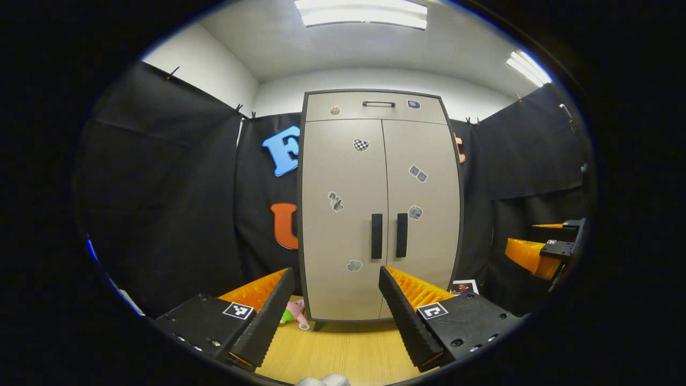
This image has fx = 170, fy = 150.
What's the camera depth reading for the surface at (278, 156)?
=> 96.1 cm
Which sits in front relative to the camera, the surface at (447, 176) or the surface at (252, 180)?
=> the surface at (447, 176)
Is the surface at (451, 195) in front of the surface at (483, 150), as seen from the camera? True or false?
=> true
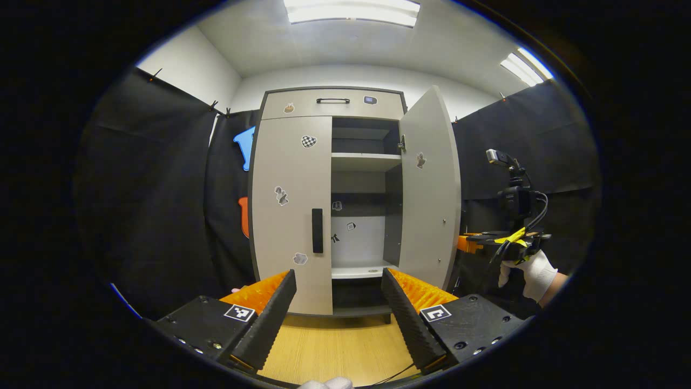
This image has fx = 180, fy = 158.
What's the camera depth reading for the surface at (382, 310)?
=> 54.8 cm
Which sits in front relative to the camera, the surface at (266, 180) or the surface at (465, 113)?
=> the surface at (266, 180)
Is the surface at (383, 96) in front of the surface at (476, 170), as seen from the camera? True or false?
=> true
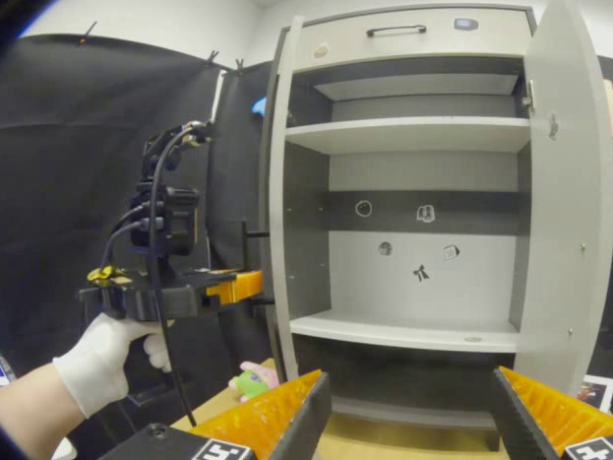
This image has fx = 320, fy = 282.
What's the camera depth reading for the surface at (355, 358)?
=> 79.9 cm
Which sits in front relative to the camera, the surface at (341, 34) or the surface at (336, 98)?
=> the surface at (341, 34)
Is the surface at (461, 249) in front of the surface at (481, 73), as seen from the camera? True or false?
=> false
